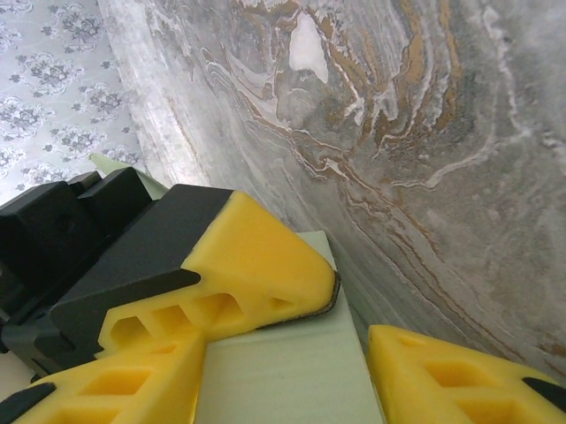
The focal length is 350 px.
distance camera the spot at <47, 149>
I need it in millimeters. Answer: 588 millimeters.
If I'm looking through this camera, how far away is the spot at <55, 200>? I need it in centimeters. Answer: 10.9 centimeters.
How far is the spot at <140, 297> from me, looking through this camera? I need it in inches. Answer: 3.2 inches.
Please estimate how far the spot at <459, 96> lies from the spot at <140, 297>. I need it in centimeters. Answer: 8.3 centimeters.
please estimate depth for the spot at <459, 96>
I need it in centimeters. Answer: 6.8 centimeters.
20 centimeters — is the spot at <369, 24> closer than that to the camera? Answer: Yes.
